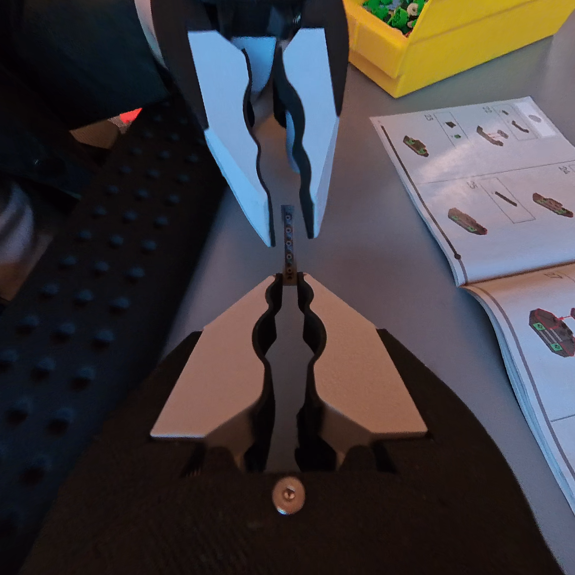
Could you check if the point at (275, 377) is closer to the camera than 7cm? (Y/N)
N
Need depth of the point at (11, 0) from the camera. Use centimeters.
about 22.9cm
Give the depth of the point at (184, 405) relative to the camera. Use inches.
about 2.7in
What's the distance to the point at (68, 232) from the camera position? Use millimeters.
about 197mm
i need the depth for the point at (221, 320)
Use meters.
about 0.101m
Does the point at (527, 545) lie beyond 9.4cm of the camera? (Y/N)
N
